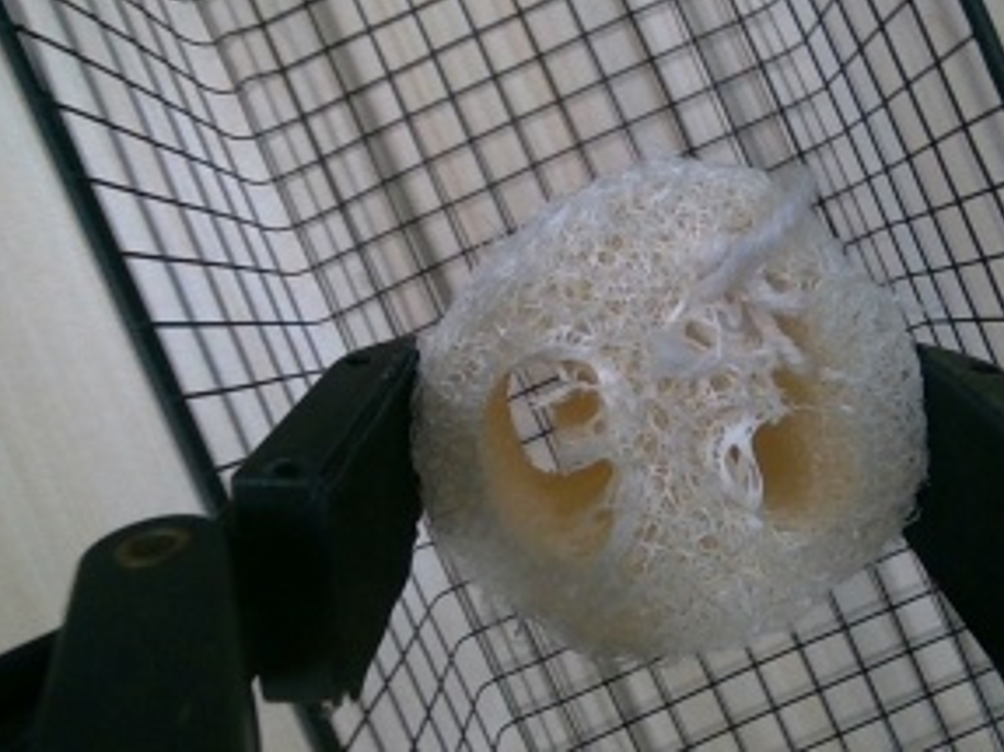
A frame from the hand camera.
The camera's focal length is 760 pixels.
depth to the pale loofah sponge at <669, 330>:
8 centimetres
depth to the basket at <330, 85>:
20 centimetres
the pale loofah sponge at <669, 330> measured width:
6 centimetres
